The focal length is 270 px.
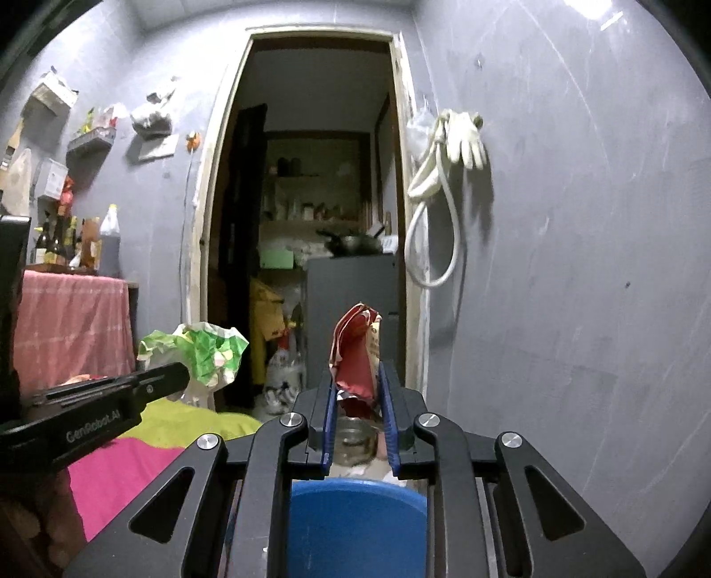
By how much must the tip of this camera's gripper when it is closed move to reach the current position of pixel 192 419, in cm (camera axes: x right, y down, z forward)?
(-23.0, 13.8, 18.3)

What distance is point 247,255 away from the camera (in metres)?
1.531

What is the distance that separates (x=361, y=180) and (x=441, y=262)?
1.512m

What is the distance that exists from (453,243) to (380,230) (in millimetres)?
580

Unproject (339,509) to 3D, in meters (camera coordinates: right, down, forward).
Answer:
(-0.020, 0.330, 0.329)

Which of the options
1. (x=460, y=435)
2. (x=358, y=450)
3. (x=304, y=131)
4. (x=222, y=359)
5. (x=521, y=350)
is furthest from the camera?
(x=304, y=131)

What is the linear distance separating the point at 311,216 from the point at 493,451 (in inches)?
84.29

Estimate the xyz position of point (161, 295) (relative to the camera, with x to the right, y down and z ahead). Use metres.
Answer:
(-0.616, -0.003, 0.723)

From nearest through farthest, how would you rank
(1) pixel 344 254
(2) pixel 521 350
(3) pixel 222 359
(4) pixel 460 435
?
(4) pixel 460 435 < (3) pixel 222 359 < (2) pixel 521 350 < (1) pixel 344 254

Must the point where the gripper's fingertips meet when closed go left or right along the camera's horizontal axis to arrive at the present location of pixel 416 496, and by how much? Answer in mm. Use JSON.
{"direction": "right", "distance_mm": 88}

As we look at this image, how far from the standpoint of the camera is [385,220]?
180.5 centimetres

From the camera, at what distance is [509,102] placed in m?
0.449

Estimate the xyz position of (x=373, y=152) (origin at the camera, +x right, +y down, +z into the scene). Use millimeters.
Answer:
(165, -1169, 1997)

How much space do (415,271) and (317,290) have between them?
0.529 metres

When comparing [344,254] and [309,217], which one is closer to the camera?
[344,254]

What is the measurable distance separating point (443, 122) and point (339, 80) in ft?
3.911

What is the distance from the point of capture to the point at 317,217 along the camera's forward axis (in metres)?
2.068

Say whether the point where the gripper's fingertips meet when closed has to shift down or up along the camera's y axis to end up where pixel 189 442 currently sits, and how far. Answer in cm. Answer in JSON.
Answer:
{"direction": "down", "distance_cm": 13.3}

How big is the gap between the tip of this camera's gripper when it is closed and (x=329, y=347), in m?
1.053

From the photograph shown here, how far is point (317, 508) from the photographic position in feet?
1.065

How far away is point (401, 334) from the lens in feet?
3.072

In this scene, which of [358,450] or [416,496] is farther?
[358,450]

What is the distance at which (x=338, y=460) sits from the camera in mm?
945

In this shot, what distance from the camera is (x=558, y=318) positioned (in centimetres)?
40.3

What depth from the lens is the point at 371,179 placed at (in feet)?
6.602

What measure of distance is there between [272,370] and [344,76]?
76.77 inches
